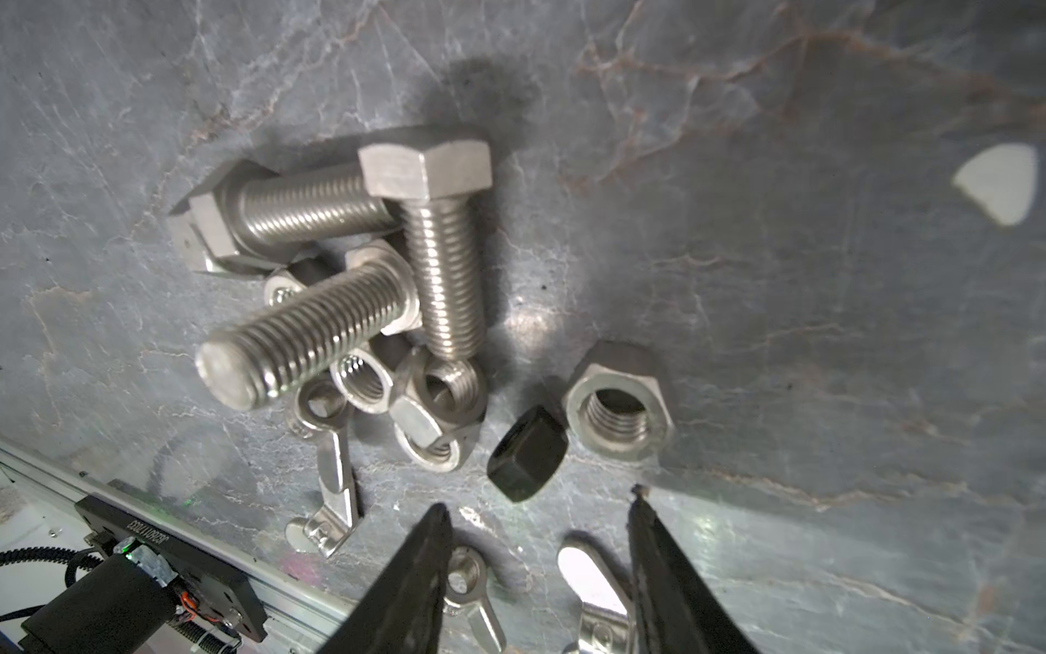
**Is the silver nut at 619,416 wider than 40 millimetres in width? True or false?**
False

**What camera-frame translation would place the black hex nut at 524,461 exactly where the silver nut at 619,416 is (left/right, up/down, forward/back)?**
Right 24 millimetres, then up 9 millimetres, then forward 5 millimetres

